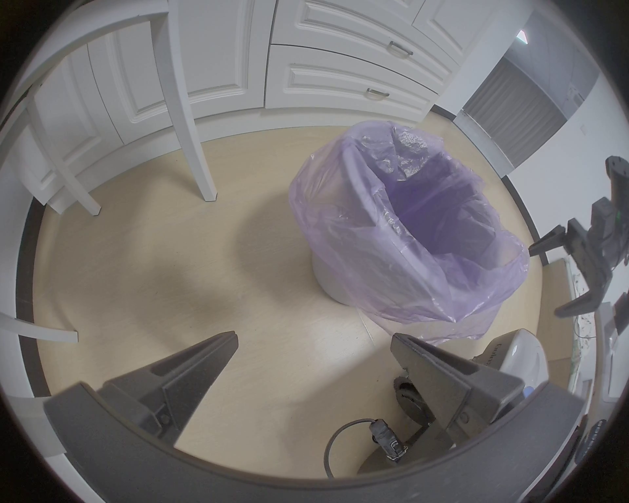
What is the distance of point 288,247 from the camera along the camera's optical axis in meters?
0.338

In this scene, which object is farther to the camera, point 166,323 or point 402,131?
point 166,323

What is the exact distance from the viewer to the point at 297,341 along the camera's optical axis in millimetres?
276

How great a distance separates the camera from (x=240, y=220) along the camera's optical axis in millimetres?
337

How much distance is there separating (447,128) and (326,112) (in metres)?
1.548

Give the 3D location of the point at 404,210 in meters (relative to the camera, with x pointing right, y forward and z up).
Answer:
(0.138, 0.237, 0.064)

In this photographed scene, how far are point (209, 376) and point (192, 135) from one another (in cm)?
30.3

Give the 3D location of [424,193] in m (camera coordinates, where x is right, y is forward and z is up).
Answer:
(0.158, 0.208, 0.084)

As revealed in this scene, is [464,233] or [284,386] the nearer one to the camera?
[464,233]

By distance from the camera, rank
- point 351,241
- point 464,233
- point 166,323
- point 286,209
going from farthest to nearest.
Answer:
point 286,209 → point 166,323 → point 464,233 → point 351,241

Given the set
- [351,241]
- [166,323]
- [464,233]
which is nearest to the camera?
[351,241]

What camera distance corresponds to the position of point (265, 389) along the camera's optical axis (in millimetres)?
231

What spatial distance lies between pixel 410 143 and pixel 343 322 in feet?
1.020

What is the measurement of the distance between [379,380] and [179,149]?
0.774m

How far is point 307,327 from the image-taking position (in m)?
0.288

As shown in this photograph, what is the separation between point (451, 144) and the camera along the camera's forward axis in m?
0.921

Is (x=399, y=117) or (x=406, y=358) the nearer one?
(x=406, y=358)

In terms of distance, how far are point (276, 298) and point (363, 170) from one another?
254 mm

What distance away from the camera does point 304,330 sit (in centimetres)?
28.6

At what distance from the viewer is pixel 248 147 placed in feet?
1.380

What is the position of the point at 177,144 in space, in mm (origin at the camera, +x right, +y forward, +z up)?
(-391, 352, 309)

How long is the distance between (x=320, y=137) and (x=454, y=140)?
140.1 cm

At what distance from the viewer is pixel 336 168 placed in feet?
0.400
